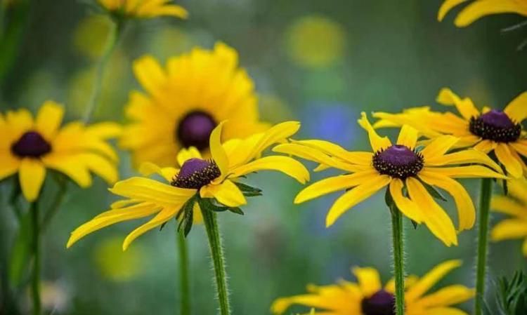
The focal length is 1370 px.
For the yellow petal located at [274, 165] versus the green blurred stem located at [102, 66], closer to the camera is the yellow petal.
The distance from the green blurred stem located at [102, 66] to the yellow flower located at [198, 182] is 0.162 meters.
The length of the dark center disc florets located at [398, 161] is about 0.016 meters.
